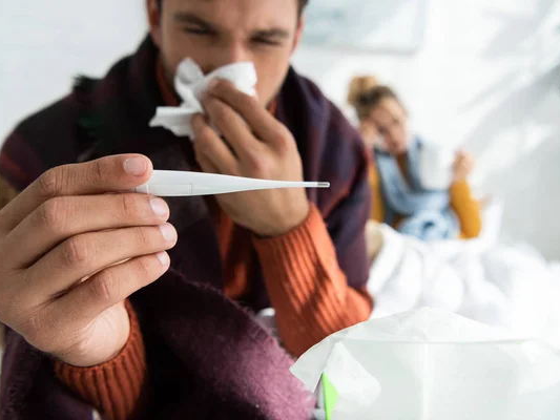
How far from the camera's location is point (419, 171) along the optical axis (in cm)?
125

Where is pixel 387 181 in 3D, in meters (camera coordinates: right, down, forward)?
(0.33, -0.09, 1.23)

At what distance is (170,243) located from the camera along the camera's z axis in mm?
294

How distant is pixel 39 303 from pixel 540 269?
2.89 ft

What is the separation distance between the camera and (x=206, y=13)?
0.48 metres

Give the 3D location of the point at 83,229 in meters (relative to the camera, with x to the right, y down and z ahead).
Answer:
(-0.13, 0.01, 0.27)

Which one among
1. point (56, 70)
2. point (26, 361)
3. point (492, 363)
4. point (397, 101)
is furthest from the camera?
point (397, 101)

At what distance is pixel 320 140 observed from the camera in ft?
2.08

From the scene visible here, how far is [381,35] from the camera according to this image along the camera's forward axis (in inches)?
49.0

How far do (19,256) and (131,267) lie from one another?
73 millimetres

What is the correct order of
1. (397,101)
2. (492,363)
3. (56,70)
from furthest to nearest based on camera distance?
1. (397,101)
2. (56,70)
3. (492,363)

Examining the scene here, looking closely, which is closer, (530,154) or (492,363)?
(492,363)

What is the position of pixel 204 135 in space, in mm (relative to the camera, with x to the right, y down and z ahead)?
(-84, -82, 442)

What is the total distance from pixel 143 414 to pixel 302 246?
10.0 inches

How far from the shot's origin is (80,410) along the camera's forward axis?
1.26 feet

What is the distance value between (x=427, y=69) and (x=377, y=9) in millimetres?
265

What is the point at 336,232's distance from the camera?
0.63 m

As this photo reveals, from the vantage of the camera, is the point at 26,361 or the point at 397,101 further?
the point at 397,101

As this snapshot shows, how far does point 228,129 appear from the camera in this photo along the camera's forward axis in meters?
0.44

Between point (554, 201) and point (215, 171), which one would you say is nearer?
point (215, 171)

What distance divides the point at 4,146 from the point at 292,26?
46 cm

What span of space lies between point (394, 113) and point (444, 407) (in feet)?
3.38

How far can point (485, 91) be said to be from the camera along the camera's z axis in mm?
1356
